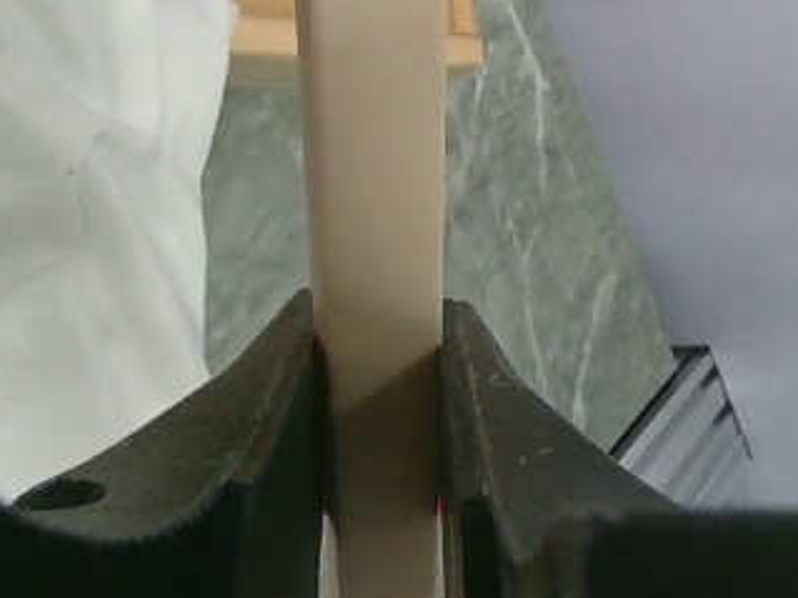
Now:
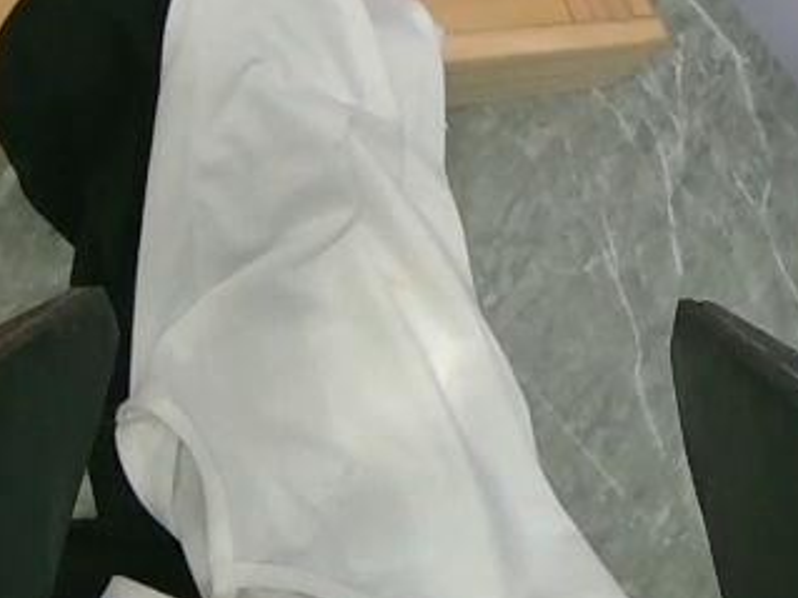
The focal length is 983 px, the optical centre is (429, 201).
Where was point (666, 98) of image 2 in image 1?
[460, 116]
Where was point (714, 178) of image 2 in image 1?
[486, 215]
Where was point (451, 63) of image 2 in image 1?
[238, 54]
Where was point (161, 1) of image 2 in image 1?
out of view
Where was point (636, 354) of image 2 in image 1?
hidden
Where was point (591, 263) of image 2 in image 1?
hidden
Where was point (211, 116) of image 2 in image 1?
out of view
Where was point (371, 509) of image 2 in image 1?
out of view
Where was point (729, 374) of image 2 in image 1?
on the gripper
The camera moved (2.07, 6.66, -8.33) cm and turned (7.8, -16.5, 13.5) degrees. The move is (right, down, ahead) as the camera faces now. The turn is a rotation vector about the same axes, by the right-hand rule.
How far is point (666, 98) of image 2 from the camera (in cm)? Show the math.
Same point in image 1: (460, 116)
Lens distortion: small
With the camera's turn undone = (460, 116) rotated by (-7.8, 16.5, -13.5) degrees = (745, 209)
Parallax in y = 209 − 98 = 111 px
Pixels from centre = 209 − 201 = 8 px
Depth = (focal length × move down − pixels from centre × move ahead) / parallax = (983 × 6.66 − 8 × (-8.33)) / 111 = (6546.78 − (-66.64)) / 111 = 6613.42 / 111 = 59.6 cm
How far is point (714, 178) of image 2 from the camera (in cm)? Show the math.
Same point in image 1: (486, 215)
Lens distortion: small
With the camera's turn undone = (486, 215) rotated by (-7.8, 16.5, -13.5) degrees = (802, 305)
Parallax in y = 305 − 178 = 127 px
Pixels from centre = 305 − 201 = 104 px
Depth = (focal length × move down − pixels from centre × move ahead) / parallax = (983 × 6.66 − 104 × (-8.33)) / 127 = (6546.78 − (-866.32)) / 127 = 7413.1 / 127 = 58.4 cm
